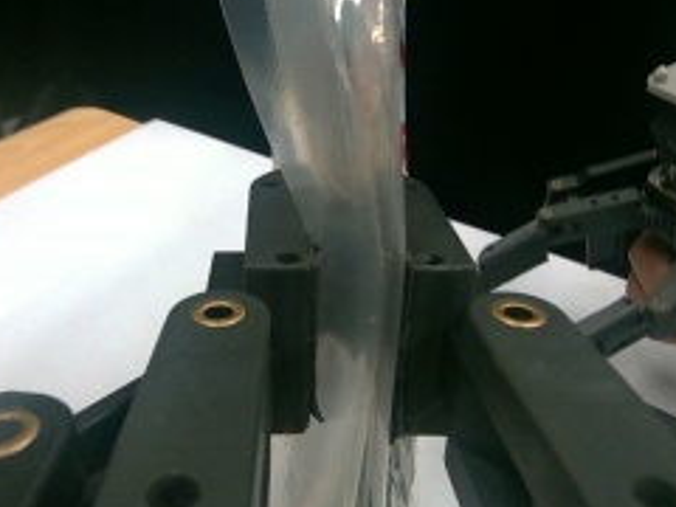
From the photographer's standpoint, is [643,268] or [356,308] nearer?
[356,308]

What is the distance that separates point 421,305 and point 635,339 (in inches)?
9.12

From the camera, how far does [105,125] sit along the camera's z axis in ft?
1.866

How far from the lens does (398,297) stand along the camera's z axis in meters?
0.088

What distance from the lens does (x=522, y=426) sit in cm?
6.4

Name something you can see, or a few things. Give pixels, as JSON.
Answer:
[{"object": "clear film", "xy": [347, 192]}]

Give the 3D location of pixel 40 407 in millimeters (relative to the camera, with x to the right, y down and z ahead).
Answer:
(-31, 16, 62)

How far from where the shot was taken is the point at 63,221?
1.325ft

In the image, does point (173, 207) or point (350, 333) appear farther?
point (173, 207)

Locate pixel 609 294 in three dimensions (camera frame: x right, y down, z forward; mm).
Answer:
(201, 30, 469)

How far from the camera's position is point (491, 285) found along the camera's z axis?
32.6 cm

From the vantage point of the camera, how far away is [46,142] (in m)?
0.520

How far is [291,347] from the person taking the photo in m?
0.087

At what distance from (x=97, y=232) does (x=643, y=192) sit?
0.328m

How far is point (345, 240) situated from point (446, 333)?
0.020 metres

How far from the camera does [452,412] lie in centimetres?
8.9

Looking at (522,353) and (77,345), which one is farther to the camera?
(77,345)
